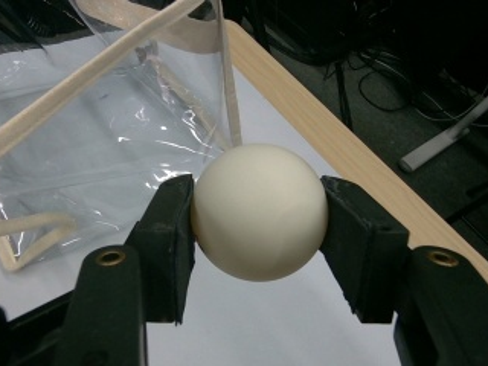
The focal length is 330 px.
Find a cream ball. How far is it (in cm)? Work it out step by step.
Location: (258, 211)
Opposite edges: (192, 212), (327, 212)
Apparent size = 327 - 192 = 135 px
True size ~ 3.5 cm
Depth = focal length * true size / apparent size = 330 * 3.5 / 135 = 8.6 cm
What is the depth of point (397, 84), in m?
1.627
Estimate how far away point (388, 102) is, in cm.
154.1
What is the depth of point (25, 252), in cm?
26.9
